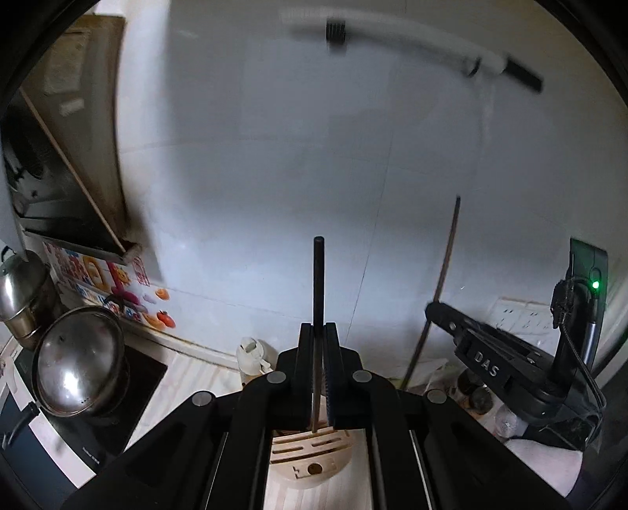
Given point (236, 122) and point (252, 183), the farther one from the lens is point (252, 183).
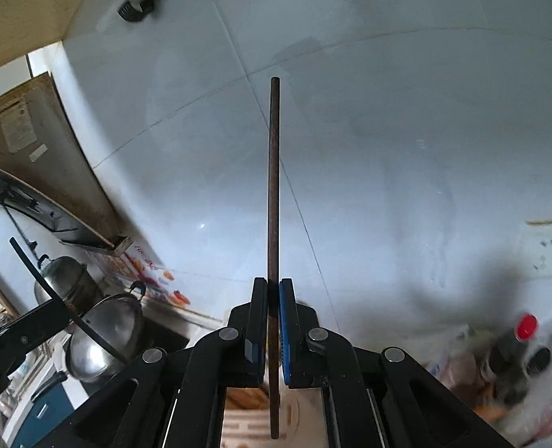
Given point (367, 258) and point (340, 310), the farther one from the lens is point (340, 310).
